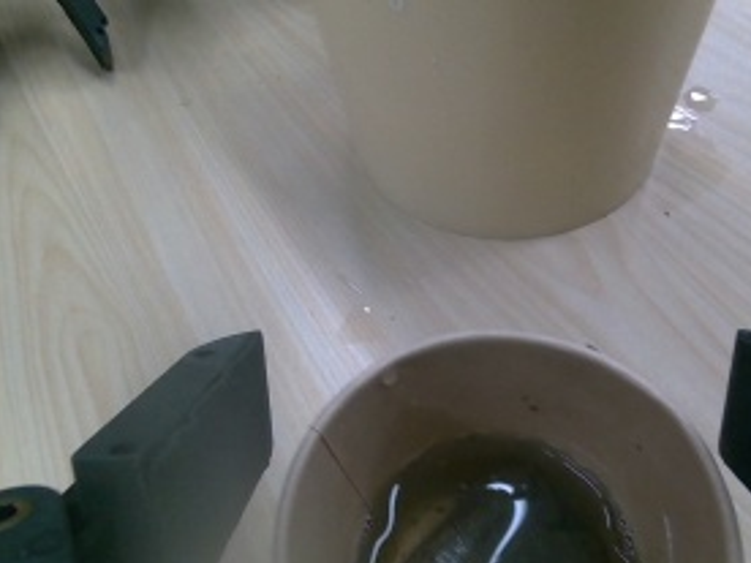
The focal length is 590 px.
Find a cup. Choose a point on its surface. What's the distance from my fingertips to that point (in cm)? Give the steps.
Where the fingertips would meet: pixel (489, 371), depth ~ 11.2 cm
Cup: pixel (510, 96), depth ~ 17.8 cm
Forward = object depth - fingertip depth = 17.8 - 11.2 = 6.6 cm
Right of the fingertips ~ 1.2 cm
Down from the fingertips ~ -7.8 cm
Distance = sqrt(forward**2 + right**2 + down**2) = sqrt(6.6**2 + 1.2**2 + (-7.8)**2) = 10.3 cm
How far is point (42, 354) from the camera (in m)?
0.21
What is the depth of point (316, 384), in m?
0.20
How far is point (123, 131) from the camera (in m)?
0.28
